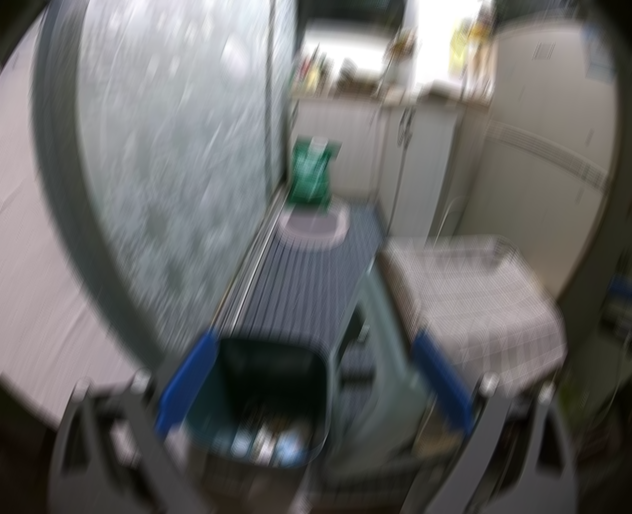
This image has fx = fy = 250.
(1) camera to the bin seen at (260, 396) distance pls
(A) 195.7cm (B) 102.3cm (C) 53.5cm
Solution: C
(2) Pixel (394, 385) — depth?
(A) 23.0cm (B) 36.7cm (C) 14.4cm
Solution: A
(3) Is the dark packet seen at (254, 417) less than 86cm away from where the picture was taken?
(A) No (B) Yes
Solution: B
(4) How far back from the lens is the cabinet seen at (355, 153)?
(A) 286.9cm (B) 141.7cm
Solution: B
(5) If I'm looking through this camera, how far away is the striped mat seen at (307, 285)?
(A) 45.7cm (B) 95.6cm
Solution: B
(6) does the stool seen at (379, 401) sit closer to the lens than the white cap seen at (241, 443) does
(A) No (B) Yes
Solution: B
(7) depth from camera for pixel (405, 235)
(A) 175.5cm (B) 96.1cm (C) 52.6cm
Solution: B
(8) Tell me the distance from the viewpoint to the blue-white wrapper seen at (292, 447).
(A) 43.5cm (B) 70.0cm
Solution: A
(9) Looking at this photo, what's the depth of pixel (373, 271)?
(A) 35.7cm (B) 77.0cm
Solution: A
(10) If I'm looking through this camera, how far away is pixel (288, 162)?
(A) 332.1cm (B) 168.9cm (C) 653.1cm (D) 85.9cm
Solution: B
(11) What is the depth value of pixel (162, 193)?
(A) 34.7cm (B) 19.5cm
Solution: A
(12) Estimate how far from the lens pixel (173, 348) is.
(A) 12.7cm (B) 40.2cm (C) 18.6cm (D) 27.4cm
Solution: B
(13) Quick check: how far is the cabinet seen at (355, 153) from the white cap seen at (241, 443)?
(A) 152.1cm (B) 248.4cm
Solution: A
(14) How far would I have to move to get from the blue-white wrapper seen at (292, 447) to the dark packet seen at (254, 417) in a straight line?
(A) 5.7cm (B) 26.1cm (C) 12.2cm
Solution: C
